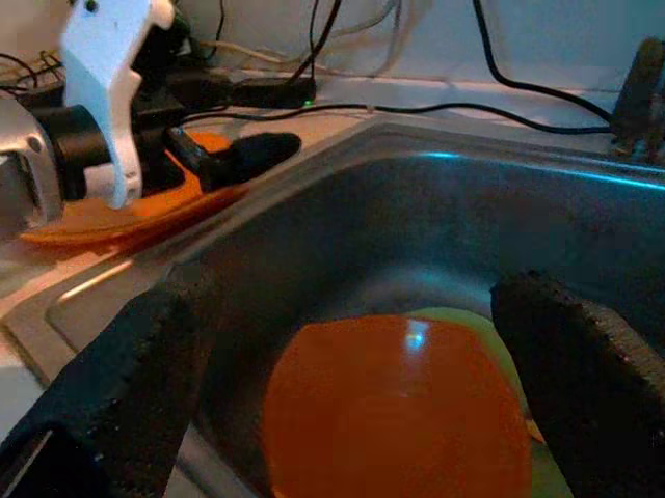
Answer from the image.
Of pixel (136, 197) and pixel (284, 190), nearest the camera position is pixel (136, 197).
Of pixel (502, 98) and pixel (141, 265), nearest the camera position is pixel (141, 265).
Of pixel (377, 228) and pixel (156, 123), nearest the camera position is pixel (156, 123).
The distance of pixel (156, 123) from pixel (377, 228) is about 28 cm.
